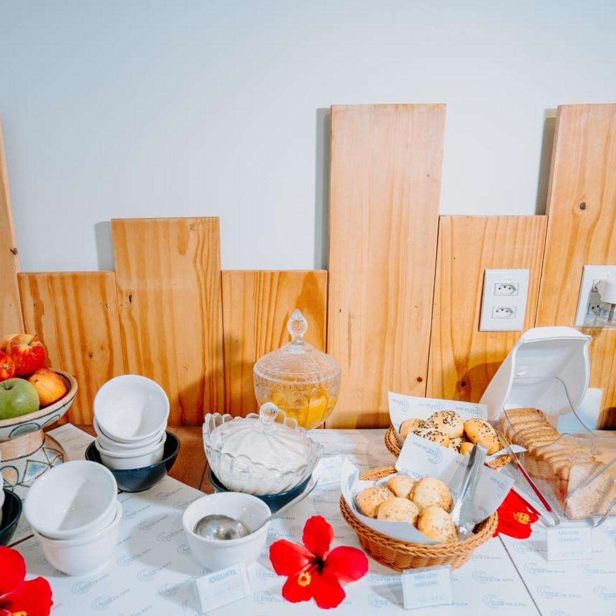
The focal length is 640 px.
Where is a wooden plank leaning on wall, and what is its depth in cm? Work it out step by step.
Pixel: (381, 252)
Edge pixels: (372, 425), (389, 105)
Size in the image = sqrt((389 - 372)**2 + (425 - 105)**2) = 320 px
Actual size ~ 58.2 cm
Depth = focal length * actual size / size in the image = 640 * 58.2 / 320 = 116.4 cm
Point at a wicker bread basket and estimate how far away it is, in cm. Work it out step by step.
Pixel: (413, 551)
Edge pixels: (342, 516), (472, 553)
Size in the image = sqrt((472 - 342)**2 + (553 - 516)**2) = 135 px
Actual size ~ 17.3 cm
Depth = focal length * actual size / size in the image = 640 * 17.3 / 135 = 82.0 cm
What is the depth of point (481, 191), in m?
1.158
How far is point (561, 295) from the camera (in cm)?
118.6
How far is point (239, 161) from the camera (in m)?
1.146
